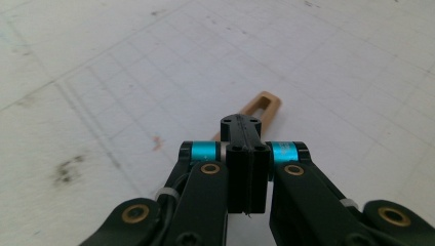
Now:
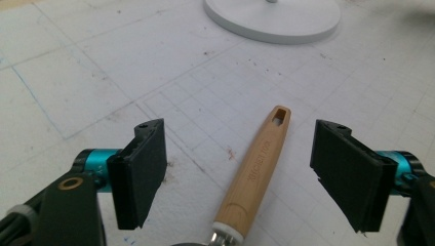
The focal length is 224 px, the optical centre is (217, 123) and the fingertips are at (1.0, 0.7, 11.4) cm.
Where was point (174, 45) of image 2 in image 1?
[118, 6]
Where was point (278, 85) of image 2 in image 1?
[239, 47]
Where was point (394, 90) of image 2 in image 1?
[403, 44]
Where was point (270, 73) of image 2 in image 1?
[231, 32]
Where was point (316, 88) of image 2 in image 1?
[290, 48]
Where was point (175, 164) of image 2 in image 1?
[86, 158]
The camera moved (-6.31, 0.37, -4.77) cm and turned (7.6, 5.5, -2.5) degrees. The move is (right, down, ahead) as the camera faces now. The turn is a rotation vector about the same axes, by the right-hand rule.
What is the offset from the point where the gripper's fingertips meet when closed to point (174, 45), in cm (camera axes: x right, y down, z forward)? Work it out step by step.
Same point in image 1: (118, 6)
Lens distortion: small
Without the rotation = (118, 6) rotated by (-7.6, -5.5, 2.5) degrees = (103, 33)
Shift in x = 103 - 174 = -71 px
Pixels from centre = 103 - 217 = -114 px
Depth = (focal length · move right - pixels from centre · move ahead) / shift = (224 · (-6.31) - (-114) · (-4.77)) / (-71) = (-1413.44 - 543.78) / (-71) = -1957.22 / (-71) = 27.6 cm
Right of the camera = (x - centre x) · depth / focal length = (174 - 217) · 27.6 / 224 = -5.3 cm
Down from the camera = (y - centre y) · depth / focal length = (45 - 123) · 27.6 / 224 = -9.6 cm
Offset = (right, down, depth) - fingertips = (-5.3, -9.6, 27.6) - (1.0, 0.7, 11.4) = (-6.3, -10.3, 16.2) cm
Is that point where the fingertips would close? no
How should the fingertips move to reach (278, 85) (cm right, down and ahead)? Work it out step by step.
Same point in image 1: (239, 47)
Lens distortion: small
Without the rotation = (239, 47) rotated by (-7.6, -5.5, 2.5) degrees = (220, 80)
Shift in x = 220 - 278 = -58 px
Pixels from centre = 220 - 217 = 3 px
Depth = (focal length · move right - pixels from centre · move ahead) / shift = (224 · (-6.31) - 3 · (-4.77)) / (-58) = (-1413.44 - (-14.31)) / (-58) = -1399.13 / (-58) = 24.1 cm
Right of the camera = (x - centre x) · depth / focal length = (278 - 217) · 24.1 / 224 = 6.6 cm
Down from the camera = (y - centre y) · depth / focal length = (85 - 123) · 24.1 / 224 = -4.1 cm
Offset = (right, down, depth) - fingertips = (6.6, -4.1, 24.1) - (1.0, 0.7, 11.4) = (5.6, -4.8, 12.7) cm
Is that point where the fingertips would close? no
